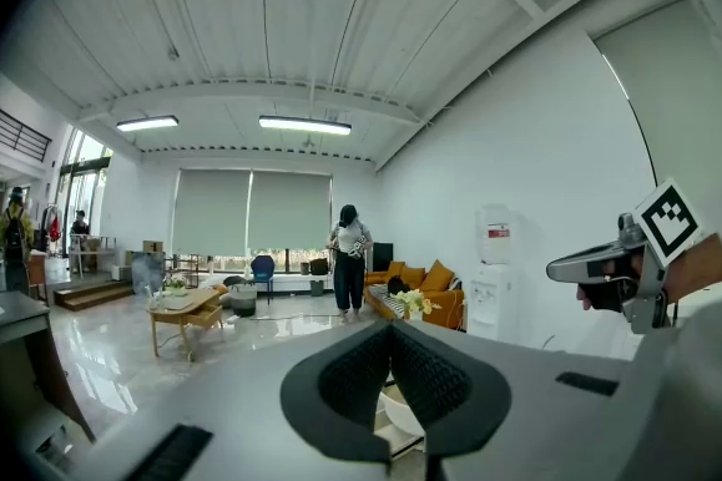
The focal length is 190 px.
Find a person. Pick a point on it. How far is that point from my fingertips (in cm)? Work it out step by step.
Where the fingertips would meet: pixel (400, 311), depth ≈ 11.0 cm
Person: pixel (348, 259), depth ≈ 212.7 cm
Ahead = object depth - fingertip depth = 212.7 - 11.0 = 201.7 cm
Right of the fingertips ≈ -46.3 cm
Down from the fingertips ≈ 35.0 cm
Distance = √(ahead² + right² + down²) = √(201.7² + (-46.3)² + 35.0²) = 209.9 cm
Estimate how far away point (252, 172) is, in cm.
336.0
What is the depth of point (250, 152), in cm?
312.3
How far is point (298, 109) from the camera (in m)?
2.228
